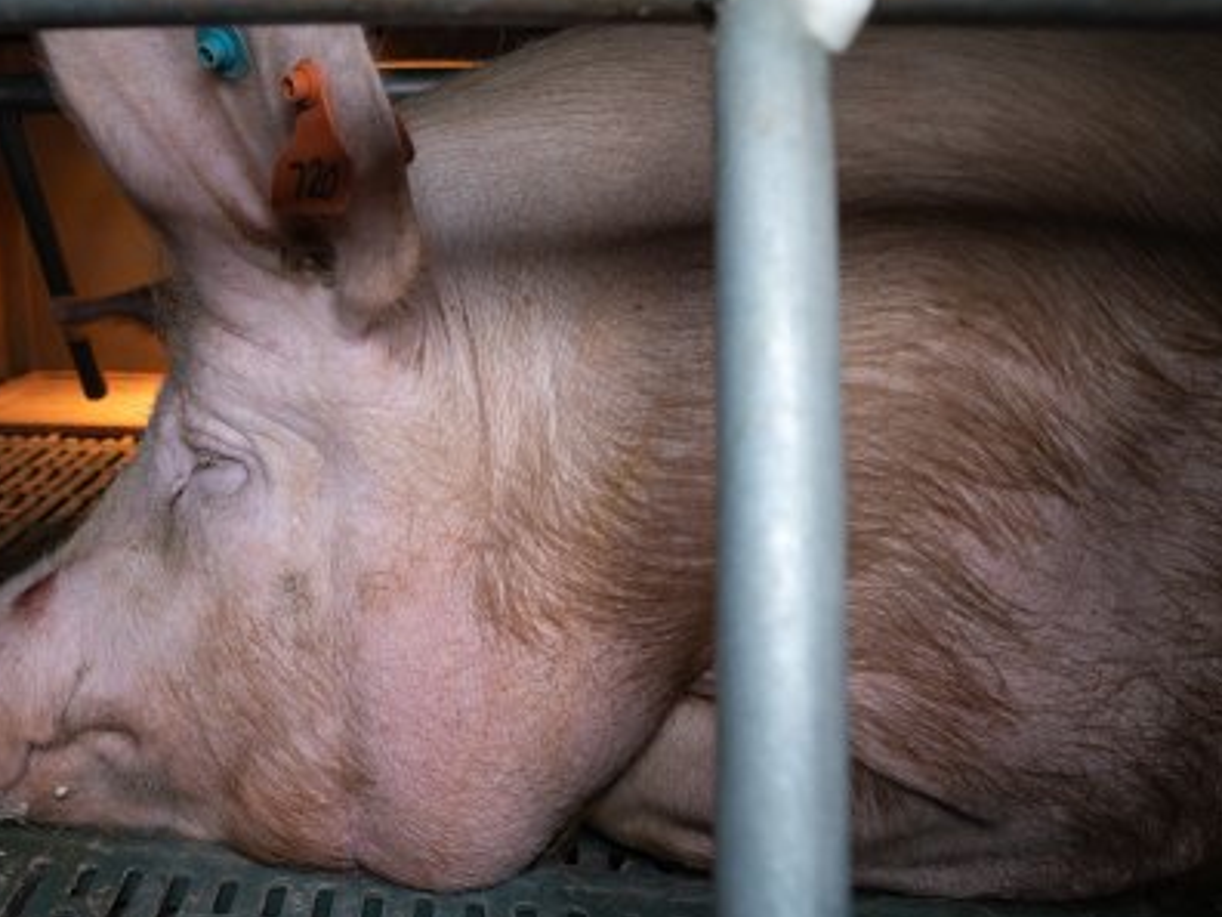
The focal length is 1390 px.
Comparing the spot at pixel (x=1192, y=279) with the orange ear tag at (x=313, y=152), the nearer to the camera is the orange ear tag at (x=313, y=152).
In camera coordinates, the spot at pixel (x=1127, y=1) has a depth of 17.8 in.
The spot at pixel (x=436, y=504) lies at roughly 33.5 in from the camera.
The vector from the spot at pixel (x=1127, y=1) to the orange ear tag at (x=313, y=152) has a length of 12.6 in.
